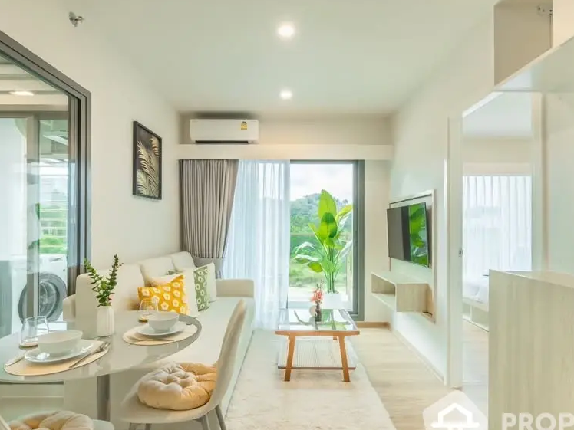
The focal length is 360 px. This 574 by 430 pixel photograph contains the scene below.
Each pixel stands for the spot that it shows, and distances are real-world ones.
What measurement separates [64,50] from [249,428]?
2554 mm

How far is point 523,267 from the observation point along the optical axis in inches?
187

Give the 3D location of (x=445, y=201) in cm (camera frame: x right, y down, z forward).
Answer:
(129, -10, 292)

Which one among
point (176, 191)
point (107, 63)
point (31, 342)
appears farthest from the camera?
point (176, 191)

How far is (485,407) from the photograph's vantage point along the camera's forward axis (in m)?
2.46

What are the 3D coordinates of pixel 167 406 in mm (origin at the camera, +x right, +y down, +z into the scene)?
(-522, 842, 1551)

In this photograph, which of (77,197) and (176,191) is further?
(176,191)

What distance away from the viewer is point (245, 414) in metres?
2.33

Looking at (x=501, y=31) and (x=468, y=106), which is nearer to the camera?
(x=501, y=31)

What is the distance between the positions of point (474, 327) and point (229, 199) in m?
3.48

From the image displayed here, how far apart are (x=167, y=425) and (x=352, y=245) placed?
315 cm

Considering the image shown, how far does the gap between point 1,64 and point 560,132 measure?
9.32 ft

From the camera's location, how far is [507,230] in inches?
193

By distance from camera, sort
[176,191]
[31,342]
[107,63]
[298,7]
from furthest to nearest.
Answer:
[176,191], [107,63], [298,7], [31,342]

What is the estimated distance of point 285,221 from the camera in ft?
14.5

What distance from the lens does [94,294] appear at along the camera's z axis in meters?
2.12

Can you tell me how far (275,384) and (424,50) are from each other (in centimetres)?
288

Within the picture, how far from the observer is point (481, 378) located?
2.92 metres

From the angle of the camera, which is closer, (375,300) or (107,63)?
(107,63)

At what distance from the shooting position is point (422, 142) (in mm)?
3477

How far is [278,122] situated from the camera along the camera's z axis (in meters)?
4.64

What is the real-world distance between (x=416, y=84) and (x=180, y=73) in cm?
225

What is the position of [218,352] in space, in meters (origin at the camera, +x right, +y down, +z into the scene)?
(-0.44, 0.89, 2.29)
